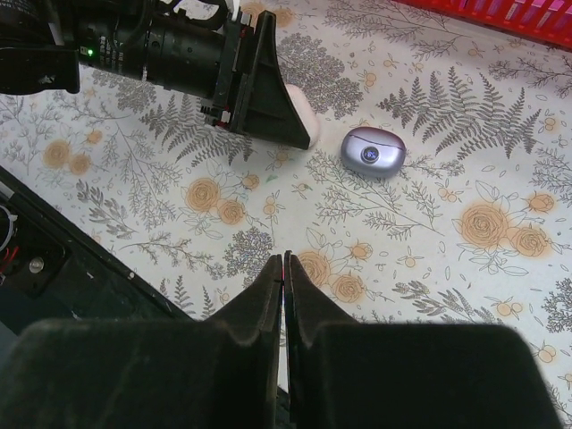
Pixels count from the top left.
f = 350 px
Point column 101, row 129 lies at roughly forty-four centimetres from the camera.
From the viewpoint of this photo, point column 512, row 118 is thirty-five centimetres away.
The range offset of point column 379, row 241 beyond point column 178, row 49 is seven centimetres.
The real-world distance between point column 364, row 375 and point column 111, row 273 is approximately forty-two centimetres.
The distance between the lens and point column 111, row 273 is forty centimetres.
Seen from the camera, point column 458, row 157 lies at a depth of thirty-five centimetres.
The vector from point column 458, row 157 to point column 512, row 118 has a length of seven centimetres.
